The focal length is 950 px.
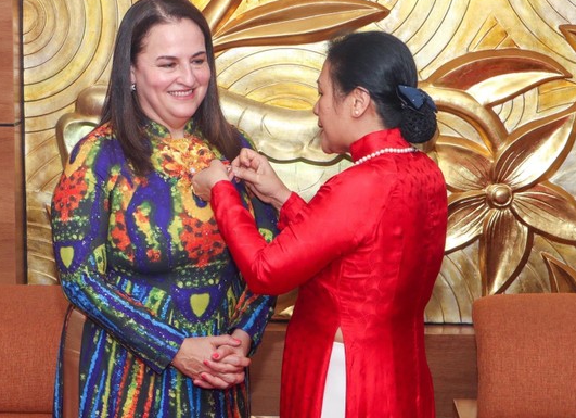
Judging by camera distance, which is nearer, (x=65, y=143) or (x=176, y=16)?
(x=176, y=16)

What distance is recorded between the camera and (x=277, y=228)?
6.95 feet

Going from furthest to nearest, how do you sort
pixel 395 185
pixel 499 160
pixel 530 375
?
pixel 499 160 > pixel 530 375 > pixel 395 185

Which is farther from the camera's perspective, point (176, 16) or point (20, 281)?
point (20, 281)

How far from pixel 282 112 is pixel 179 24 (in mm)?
965

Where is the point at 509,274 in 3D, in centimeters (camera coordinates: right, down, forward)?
(68, 20, 296)

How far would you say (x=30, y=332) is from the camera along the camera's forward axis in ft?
8.46

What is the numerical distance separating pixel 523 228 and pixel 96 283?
153cm

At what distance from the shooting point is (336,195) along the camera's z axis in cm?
182

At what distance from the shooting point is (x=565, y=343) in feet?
8.21

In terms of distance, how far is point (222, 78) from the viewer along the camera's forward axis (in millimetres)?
2902

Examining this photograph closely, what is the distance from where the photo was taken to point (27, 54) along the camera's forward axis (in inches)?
113

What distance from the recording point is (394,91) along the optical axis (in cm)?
186

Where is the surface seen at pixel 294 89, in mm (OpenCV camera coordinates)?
(20, -363, 2901)

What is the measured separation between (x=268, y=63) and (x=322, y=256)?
3.94 ft

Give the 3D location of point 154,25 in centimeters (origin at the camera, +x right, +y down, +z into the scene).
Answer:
(-27, -38, 195)

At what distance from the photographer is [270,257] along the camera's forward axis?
1816mm

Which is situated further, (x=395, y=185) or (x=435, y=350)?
(x=435, y=350)

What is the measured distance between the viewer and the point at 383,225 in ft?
6.02

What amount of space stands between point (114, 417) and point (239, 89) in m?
1.25

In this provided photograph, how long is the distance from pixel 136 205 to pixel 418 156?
579 millimetres

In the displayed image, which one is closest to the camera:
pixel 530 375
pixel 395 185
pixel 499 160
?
pixel 395 185

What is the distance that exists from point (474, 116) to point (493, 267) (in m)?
0.47
